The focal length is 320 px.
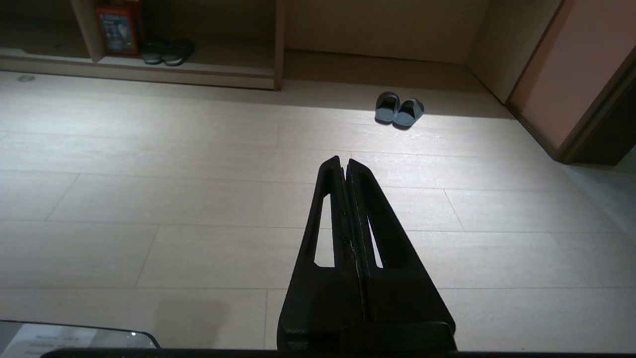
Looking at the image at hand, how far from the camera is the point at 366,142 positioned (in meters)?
1.314

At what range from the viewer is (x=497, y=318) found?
802 millimetres

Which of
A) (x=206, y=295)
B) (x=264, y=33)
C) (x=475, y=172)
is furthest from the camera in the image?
(x=264, y=33)

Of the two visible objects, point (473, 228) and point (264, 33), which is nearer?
point (473, 228)

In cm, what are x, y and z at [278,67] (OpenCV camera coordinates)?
(-19.1, -51.8, 148.3)

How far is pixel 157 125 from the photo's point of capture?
1240 millimetres

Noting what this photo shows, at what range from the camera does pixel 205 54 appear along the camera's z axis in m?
1.587

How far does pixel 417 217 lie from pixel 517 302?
1.157 feet

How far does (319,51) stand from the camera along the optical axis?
1.971 metres

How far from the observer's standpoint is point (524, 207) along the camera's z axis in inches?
44.40

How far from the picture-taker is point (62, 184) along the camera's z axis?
967mm

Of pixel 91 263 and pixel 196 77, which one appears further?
pixel 196 77

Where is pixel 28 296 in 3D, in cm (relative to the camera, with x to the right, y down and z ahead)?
(-65.4, 26.2, 71.3)

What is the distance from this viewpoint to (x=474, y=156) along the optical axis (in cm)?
132.6

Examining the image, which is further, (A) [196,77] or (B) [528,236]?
(A) [196,77]

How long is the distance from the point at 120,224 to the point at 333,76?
126.6 centimetres

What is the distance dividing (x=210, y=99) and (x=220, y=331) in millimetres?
1037

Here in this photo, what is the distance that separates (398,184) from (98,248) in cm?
92.6

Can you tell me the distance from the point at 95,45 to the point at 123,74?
15.2cm

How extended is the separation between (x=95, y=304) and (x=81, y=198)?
0.370m

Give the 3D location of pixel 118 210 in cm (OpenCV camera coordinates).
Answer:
(-58.0, 9.0, 91.7)

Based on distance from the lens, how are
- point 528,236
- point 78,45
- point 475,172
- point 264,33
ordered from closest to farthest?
point 528,236 < point 475,172 < point 78,45 < point 264,33

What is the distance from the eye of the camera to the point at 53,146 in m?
1.085
